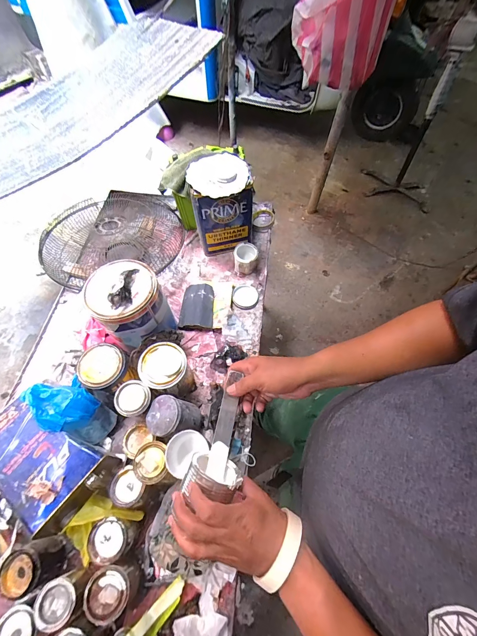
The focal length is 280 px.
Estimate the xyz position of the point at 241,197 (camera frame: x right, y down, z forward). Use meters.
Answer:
(0.007, -0.320, 0.758)

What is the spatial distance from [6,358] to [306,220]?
1994 mm

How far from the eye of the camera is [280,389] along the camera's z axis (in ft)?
1.35

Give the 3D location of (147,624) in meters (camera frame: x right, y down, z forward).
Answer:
(-0.161, 0.539, 0.500)

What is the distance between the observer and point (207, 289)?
84.5 centimetres

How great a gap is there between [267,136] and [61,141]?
6.275 ft

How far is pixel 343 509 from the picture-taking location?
309mm

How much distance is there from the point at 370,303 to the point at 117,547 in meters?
1.62

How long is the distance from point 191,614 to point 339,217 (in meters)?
2.11

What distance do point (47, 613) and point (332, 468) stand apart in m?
0.56

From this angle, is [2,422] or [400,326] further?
[2,422]

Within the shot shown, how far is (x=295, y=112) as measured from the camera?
6.740 feet

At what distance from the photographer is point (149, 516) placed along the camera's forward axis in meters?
0.60

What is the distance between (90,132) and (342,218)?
1.65 meters

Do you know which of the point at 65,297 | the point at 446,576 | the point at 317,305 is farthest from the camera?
the point at 317,305

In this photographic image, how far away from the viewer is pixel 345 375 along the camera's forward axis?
40.9 centimetres

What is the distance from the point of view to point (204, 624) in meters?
0.52

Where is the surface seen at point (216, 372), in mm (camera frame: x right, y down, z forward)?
(-58, 144, 755)

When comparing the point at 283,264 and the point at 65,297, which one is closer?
the point at 65,297

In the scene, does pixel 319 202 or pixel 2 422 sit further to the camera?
pixel 319 202

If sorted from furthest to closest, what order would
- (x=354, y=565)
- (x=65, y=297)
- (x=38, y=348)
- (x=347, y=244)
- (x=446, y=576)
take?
(x=347, y=244), (x=65, y=297), (x=38, y=348), (x=354, y=565), (x=446, y=576)

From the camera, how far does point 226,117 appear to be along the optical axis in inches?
61.21

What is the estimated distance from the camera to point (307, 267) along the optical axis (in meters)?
1.79
